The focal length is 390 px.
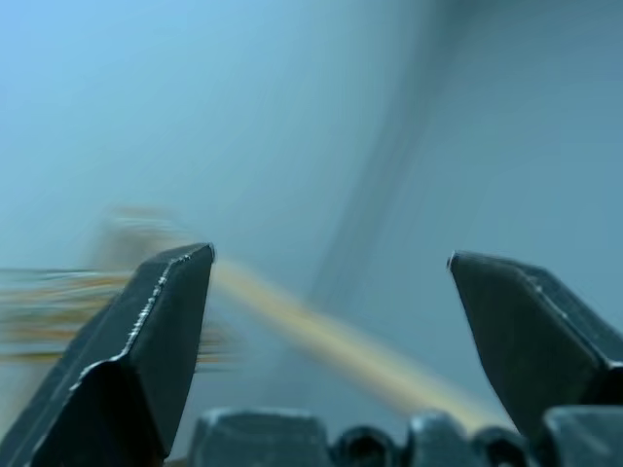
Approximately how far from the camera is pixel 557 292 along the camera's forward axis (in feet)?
0.231

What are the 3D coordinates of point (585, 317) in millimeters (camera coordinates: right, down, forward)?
(47, 14, 65)

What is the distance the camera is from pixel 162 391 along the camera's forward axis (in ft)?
0.212

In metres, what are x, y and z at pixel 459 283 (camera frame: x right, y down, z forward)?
(0.040, 0.013, 0.102)

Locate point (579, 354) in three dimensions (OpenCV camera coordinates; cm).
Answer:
(4.3, 1.9, 6.1)

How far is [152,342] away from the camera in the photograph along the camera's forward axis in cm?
6.2

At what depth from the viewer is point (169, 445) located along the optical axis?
68mm

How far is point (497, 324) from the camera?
0.271 ft

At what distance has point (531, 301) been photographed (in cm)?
7.1

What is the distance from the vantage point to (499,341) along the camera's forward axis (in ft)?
0.268

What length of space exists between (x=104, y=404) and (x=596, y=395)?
7.4 cm

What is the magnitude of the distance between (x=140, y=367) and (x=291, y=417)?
0.024m

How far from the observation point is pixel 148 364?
0.199 feet

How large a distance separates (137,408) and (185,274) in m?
0.027

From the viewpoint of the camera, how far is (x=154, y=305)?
6.6 cm
